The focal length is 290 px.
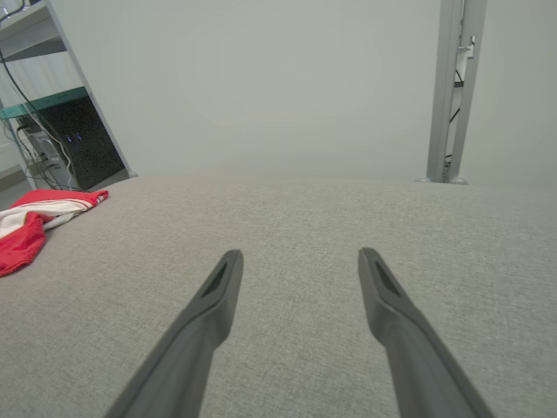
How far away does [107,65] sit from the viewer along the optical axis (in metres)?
0.870

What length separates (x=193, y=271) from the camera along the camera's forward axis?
0.268 m

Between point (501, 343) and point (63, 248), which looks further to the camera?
point (63, 248)

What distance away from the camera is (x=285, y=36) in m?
0.616

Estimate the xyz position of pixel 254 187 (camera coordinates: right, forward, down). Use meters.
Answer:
(-0.036, 0.438, -0.031)

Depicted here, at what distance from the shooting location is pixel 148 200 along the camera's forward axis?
1.516ft

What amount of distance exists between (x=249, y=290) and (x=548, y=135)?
607 millimetres

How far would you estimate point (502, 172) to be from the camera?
1.822ft

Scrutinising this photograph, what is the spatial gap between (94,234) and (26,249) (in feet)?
0.254

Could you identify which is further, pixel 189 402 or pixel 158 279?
pixel 158 279

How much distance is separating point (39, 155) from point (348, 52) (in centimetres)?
159.3

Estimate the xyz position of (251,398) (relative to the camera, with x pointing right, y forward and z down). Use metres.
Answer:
(-0.016, 0.159, 0.110)

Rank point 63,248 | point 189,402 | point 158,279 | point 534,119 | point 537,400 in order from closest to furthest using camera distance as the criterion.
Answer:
point 189,402 < point 537,400 < point 158,279 < point 63,248 < point 534,119

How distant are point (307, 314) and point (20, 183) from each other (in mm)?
2364

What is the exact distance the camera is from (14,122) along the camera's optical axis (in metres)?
1.389

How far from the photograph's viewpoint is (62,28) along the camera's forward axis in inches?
34.20

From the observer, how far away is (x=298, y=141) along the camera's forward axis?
2.368 feet

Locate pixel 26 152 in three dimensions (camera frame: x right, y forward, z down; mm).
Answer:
(-1285, 1526, -284)

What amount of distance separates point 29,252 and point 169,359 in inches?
16.16

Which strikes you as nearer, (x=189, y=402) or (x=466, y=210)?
(x=189, y=402)

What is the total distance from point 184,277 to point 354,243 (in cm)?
15.9

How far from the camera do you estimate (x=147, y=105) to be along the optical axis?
88.2 centimetres

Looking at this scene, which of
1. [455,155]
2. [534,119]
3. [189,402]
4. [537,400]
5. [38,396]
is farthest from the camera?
[455,155]
